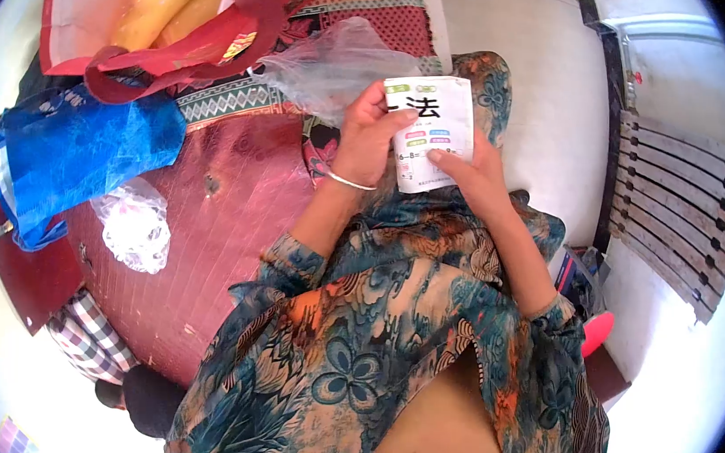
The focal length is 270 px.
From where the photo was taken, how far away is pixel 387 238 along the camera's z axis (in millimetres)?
312

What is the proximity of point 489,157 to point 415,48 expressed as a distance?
0.236 m

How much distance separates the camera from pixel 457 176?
11.24 inches

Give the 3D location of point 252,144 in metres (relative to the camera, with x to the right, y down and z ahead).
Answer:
(-0.190, -0.144, 0.432)

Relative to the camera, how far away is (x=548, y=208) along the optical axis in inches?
37.72

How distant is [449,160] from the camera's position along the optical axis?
287 millimetres

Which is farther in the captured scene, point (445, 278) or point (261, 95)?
point (261, 95)

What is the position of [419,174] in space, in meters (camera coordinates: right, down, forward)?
(0.068, -0.062, 0.314)

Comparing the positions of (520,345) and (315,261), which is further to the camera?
(315,261)

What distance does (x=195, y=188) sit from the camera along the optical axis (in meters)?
0.469

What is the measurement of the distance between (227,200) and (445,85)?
0.430 meters

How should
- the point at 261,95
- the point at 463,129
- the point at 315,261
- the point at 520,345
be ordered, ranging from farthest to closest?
the point at 261,95
the point at 315,261
the point at 463,129
the point at 520,345

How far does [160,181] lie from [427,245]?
21.55 inches

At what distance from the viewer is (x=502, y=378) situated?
169mm

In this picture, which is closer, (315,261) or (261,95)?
(315,261)

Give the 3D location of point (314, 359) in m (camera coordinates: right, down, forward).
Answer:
(-0.031, 0.087, 0.160)

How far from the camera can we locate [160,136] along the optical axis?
0.368 meters

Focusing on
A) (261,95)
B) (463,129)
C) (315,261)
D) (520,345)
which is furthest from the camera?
(261,95)

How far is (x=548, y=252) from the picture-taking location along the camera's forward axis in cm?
50.4

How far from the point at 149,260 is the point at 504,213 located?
630 millimetres

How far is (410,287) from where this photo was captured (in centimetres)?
22.6

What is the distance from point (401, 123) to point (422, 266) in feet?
0.471

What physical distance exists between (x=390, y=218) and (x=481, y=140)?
0.479 ft
